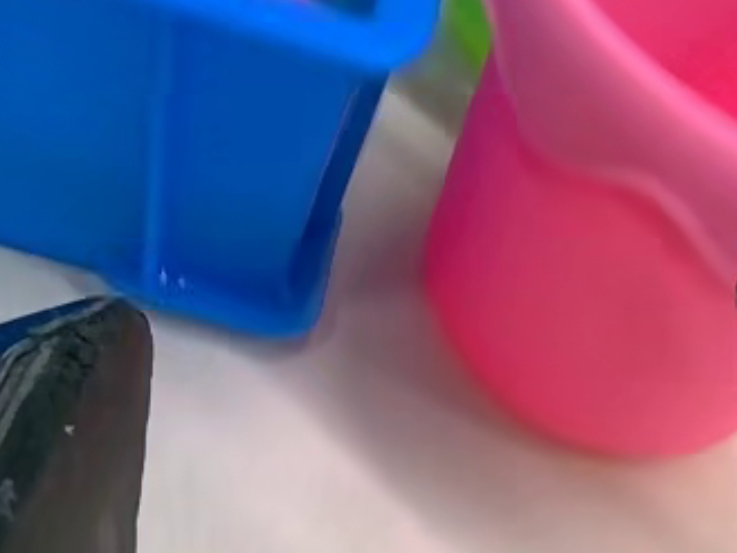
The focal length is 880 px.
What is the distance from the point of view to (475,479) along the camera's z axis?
0.19m

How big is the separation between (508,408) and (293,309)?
0.06 meters

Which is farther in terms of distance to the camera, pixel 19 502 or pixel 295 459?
pixel 295 459

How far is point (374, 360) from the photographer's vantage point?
0.677ft

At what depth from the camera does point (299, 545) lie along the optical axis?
0.556 feet

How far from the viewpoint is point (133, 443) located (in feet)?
0.28

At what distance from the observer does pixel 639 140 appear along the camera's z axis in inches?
5.67

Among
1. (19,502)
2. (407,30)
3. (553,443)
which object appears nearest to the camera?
(19,502)

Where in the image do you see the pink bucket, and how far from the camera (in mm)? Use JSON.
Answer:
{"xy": [711, 212], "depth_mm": 143}

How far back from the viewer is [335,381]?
199 mm

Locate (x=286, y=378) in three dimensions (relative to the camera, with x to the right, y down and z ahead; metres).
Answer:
(-0.018, 0.023, 0.196)

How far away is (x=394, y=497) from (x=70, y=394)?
12.3 centimetres

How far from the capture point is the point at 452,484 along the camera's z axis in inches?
7.44

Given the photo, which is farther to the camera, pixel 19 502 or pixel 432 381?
pixel 432 381

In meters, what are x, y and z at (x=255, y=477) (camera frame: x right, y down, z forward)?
(-0.023, 0.041, 0.177)

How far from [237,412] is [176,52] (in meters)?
0.08

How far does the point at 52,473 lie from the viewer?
0.208ft

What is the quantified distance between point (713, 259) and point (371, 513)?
0.08m
